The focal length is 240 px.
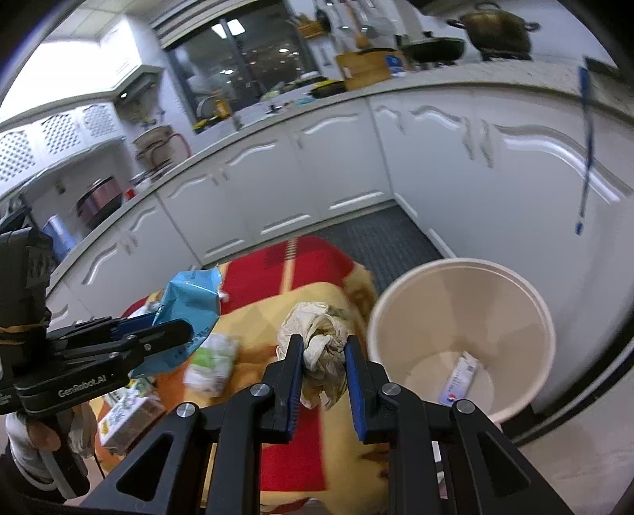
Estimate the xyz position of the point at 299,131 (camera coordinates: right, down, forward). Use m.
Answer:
(-0.104, -0.797, 1.122)

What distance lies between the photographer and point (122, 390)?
0.241 metres

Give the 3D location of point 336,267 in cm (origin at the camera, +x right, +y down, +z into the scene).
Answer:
(2.7, -2.2, 37.8)

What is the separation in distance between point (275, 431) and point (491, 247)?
25.71 inches

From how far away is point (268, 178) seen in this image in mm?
1280

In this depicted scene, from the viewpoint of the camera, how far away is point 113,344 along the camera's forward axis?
107 millimetres

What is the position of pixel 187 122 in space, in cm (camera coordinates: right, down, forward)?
(-102.2, -123.9, 140.2)

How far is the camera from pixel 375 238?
1.254 meters

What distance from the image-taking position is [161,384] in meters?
0.272

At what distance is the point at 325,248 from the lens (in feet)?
1.279

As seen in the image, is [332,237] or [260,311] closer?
[260,311]

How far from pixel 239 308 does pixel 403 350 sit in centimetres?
30.2

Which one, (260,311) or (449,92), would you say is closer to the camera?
(260,311)

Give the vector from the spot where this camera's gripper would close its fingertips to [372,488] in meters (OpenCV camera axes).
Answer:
(0.050, 0.160, 0.037)

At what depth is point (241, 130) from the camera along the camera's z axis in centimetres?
107.1

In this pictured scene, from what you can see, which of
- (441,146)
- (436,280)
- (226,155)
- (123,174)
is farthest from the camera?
(123,174)

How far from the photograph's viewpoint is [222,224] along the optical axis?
143.8 centimetres

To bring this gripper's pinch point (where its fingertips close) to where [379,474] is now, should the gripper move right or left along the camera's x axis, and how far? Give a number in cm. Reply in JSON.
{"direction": "right", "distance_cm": 6.1}

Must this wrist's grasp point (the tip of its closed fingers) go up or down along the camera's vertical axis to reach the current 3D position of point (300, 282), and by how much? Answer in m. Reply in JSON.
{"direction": "up", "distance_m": 0.036}

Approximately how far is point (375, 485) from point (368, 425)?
7.66 inches

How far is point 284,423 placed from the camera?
6.7 cm

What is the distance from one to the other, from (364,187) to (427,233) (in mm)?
534

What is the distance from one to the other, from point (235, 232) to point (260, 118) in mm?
832

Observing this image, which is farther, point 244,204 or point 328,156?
point 244,204

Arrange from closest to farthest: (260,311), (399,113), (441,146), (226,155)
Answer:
(260,311) < (441,146) < (399,113) < (226,155)

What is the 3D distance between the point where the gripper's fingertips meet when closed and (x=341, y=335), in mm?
20

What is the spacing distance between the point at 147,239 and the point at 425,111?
142.4 centimetres
